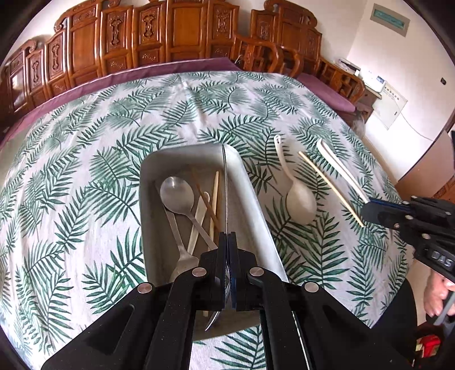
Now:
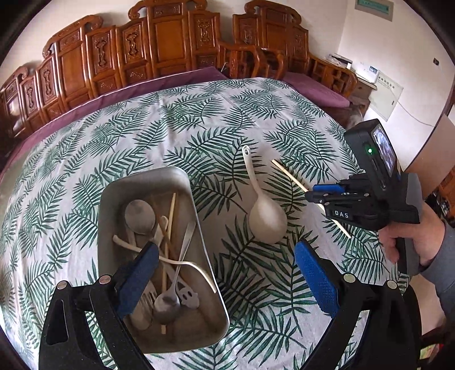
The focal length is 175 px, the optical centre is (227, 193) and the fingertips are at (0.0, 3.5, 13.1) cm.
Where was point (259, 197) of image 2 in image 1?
[294, 182]
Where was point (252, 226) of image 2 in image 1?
[289, 208]
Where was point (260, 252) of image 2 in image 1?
[296, 232]
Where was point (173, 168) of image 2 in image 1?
[218, 145]
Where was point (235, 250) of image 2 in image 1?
[275, 228]
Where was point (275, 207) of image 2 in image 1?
[308, 192]
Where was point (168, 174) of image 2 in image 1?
[211, 151]
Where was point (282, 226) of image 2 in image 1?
[314, 209]
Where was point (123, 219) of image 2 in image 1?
[158, 195]
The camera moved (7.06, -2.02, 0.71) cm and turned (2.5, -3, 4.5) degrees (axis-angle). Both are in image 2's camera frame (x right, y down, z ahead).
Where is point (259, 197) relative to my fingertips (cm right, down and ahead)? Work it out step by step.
Match in image 1: (294, 182)
Lens distortion: too large to triangulate
Depth ≈ 24.2 cm
Right of the camera = (x − centre x) × depth ÷ focal length = (259 − 227) × 24.2 ÷ 175 = 4.4 cm
Down from the camera = (y − centre y) × depth ÷ focal length = (197 − 193) × 24.2 ÷ 175 = 0.6 cm
From the fingertips = (right, down, depth) − fingertips = (4.4, 0.6, 24.2) − (0.0, 3.5, 13.1) = (4.4, -2.9, 11.1) cm
Between the fingers? no
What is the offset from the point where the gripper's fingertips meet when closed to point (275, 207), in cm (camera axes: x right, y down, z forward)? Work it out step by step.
Match in image 1: (308, 192)
Lens distortion: too large to triangulate
Depth ≈ 22.5 cm
Right of the camera = (x − centre x) × depth ÷ focal length = (275 − 227) × 22.5 ÷ 175 = 6.2 cm
Down from the camera = (y − centre y) × depth ÷ focal length = (207 − 193) × 22.5 ÷ 175 = 1.8 cm
From the fingertips = (right, down, depth) − fingertips = (6.2, 1.8, 22.5) − (0.0, 3.5, 13.1) = (6.2, -1.7, 9.4) cm
Between the fingers? no
